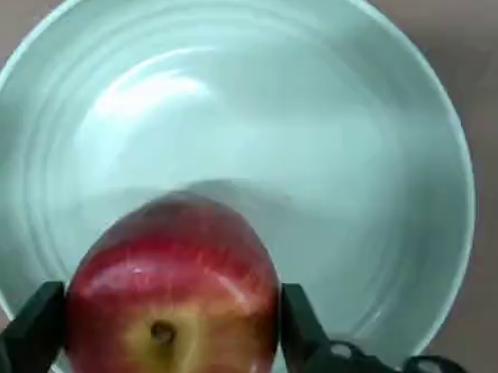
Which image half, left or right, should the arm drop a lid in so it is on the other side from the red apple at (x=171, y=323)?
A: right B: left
A: right
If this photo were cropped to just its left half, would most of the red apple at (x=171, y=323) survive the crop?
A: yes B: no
A: yes
